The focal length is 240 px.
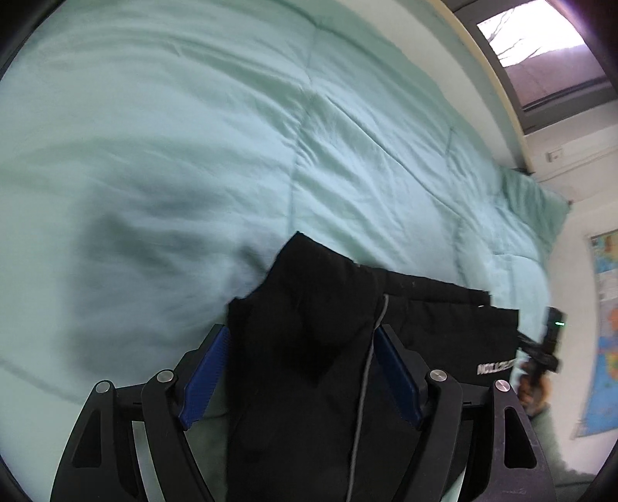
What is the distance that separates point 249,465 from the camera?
11.3cm

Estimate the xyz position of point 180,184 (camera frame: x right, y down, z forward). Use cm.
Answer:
(-8.5, -5.4, 14.0)

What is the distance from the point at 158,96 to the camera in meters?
0.129

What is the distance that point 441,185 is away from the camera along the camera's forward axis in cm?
37.8

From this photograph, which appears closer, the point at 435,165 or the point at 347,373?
the point at 347,373

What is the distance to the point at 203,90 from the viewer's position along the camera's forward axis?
15.3 centimetres

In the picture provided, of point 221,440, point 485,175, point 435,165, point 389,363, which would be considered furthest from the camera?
point 485,175

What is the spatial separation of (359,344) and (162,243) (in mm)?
150

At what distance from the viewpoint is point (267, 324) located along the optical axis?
0.481 feet

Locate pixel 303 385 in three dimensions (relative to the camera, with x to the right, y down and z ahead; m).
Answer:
(0.000, 0.082, 0.145)

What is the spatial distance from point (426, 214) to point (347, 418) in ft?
1.006

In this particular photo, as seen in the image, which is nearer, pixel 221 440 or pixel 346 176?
pixel 221 440

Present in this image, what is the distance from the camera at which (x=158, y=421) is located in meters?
0.047

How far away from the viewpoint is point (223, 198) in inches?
6.25

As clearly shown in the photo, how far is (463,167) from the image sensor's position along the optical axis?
0.446 metres

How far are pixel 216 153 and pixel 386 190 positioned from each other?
203mm

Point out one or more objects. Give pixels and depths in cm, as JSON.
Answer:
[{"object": "black garment", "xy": [309, 348], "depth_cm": 15.0}]

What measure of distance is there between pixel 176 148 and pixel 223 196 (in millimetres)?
53
